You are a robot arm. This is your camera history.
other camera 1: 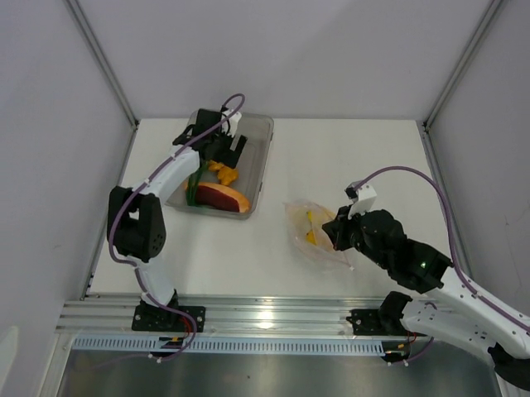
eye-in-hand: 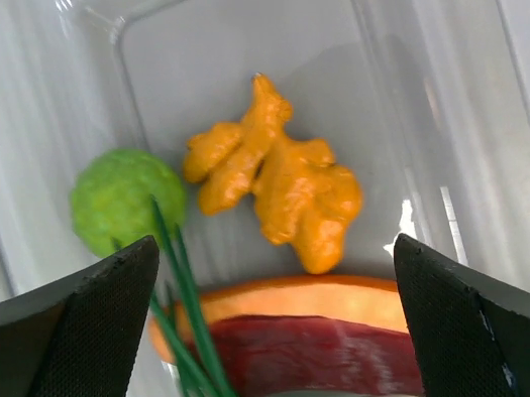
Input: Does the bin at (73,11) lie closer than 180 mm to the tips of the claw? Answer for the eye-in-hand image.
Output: No.
